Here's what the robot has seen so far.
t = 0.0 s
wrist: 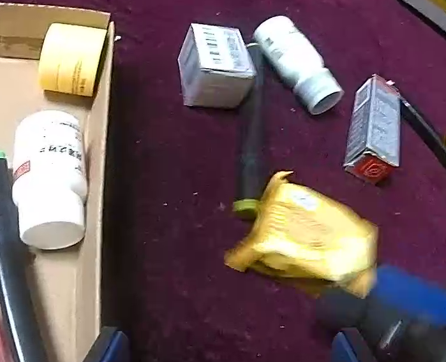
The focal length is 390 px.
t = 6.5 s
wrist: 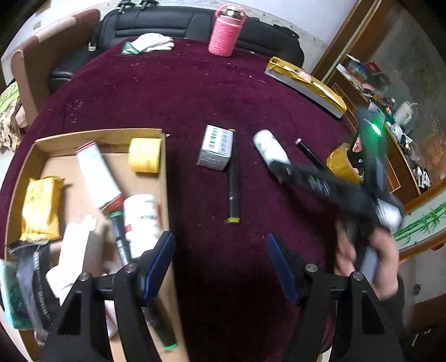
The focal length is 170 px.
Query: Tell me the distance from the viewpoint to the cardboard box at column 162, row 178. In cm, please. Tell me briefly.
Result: 16.3 centimeters from the camera.
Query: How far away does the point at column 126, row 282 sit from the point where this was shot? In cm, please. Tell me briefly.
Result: Around 6.1 centimeters.
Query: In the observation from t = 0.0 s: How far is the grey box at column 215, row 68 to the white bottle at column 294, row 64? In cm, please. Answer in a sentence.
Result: That's roughly 7.5 centimeters.
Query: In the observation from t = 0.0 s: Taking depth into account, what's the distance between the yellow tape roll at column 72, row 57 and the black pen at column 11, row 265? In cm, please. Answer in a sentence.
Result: That's roughly 11.1 centimeters.
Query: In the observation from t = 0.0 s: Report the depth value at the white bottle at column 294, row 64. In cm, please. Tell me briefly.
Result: 27.0 centimeters or so.
